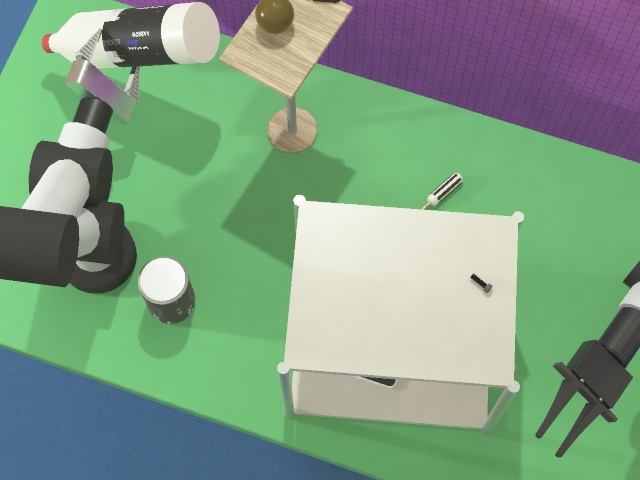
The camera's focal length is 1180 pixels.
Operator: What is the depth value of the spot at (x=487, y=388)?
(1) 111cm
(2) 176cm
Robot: 2
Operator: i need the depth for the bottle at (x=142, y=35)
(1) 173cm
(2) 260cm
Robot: 1
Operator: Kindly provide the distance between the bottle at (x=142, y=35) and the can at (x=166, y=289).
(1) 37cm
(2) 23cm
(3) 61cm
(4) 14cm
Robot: 1
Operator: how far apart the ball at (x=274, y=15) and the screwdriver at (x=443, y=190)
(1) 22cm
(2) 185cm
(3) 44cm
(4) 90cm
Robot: 3
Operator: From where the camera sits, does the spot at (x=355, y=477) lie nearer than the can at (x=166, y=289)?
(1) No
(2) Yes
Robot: 1
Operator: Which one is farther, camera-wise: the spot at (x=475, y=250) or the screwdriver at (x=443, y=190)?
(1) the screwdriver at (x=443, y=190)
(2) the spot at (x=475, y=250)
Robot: 1
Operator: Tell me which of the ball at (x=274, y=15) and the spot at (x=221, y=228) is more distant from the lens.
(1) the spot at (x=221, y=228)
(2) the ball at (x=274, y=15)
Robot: 1
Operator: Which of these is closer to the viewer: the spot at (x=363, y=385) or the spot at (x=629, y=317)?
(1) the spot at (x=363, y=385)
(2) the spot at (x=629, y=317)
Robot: 2
